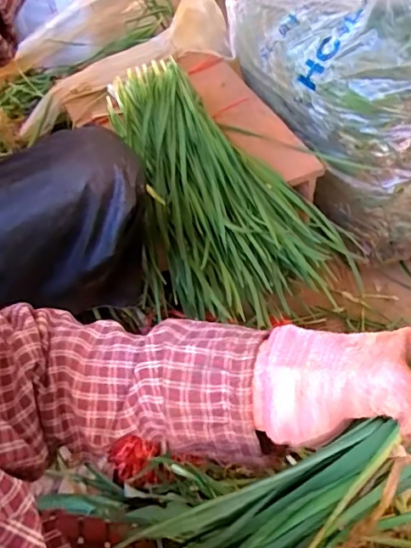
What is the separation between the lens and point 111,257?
0.60 m

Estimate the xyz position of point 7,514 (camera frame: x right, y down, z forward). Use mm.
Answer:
(-88, 107, 236)

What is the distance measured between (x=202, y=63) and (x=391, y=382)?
2.944 ft

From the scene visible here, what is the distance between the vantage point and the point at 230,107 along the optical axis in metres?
0.92

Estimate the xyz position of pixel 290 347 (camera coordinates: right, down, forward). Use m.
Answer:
(0.047, 0.040, 0.287)

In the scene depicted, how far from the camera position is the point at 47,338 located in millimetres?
370

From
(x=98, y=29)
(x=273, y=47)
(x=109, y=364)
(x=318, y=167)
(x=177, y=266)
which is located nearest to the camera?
(x=109, y=364)

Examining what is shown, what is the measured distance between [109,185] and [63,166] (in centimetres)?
5.1

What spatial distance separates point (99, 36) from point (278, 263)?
89.9 centimetres

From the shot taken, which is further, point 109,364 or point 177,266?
point 177,266

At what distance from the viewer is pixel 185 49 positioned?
1.02m

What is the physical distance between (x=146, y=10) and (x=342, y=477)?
124.4cm

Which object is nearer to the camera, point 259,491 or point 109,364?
point 259,491

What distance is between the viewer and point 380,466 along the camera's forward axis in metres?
0.27

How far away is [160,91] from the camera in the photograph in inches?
32.38

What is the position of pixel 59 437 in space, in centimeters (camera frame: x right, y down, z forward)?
(-10.0, 11.2, 36.2)

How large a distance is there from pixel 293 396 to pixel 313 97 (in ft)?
2.26

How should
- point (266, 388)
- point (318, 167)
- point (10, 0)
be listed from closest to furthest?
point (266, 388)
point (10, 0)
point (318, 167)

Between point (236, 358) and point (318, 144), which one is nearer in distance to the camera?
point (236, 358)

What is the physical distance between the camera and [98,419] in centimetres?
35.0

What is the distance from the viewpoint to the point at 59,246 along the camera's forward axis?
0.57 m

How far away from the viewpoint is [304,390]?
271 mm
